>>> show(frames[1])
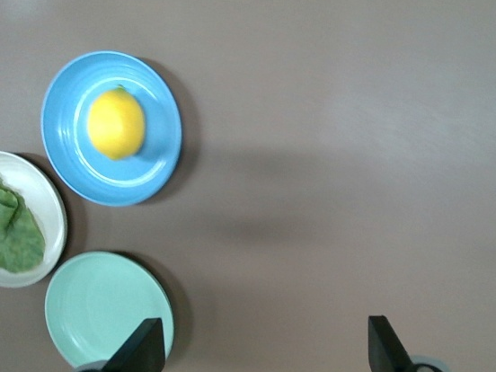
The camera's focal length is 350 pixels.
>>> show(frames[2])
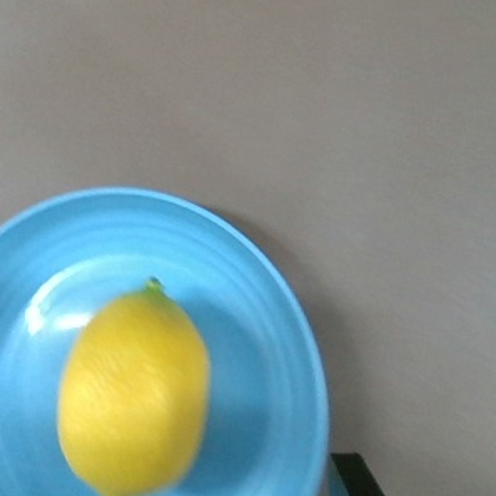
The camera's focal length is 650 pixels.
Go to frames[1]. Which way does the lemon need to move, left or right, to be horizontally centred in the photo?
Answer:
right
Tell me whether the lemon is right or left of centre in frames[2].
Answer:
left
